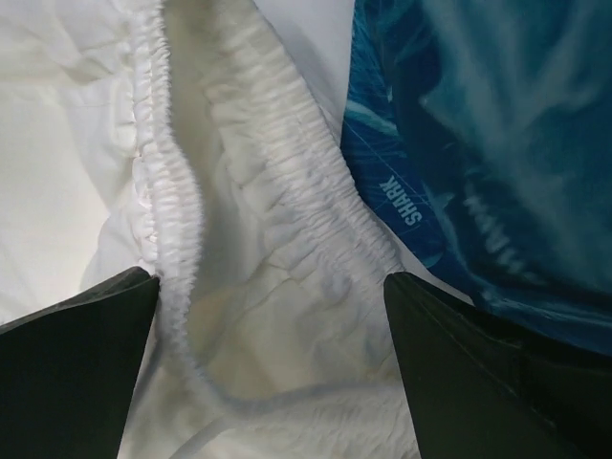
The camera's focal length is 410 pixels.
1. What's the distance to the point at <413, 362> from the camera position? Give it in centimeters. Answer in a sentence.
The point at <413, 362> is at a depth of 12.3 cm.
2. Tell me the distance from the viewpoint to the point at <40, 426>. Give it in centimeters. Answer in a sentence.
The estimated depth of the point at <40, 426> from the camera is 7.4 cm.
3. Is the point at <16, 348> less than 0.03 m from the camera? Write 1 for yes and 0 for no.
0
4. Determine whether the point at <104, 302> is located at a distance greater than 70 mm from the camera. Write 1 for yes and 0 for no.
1
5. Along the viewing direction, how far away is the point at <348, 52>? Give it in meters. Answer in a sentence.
The distance from the camera to the point at <348, 52> is 0.220 m.
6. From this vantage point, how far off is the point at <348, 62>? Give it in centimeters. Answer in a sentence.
The z-distance from the camera to the point at <348, 62> is 22.0 cm.
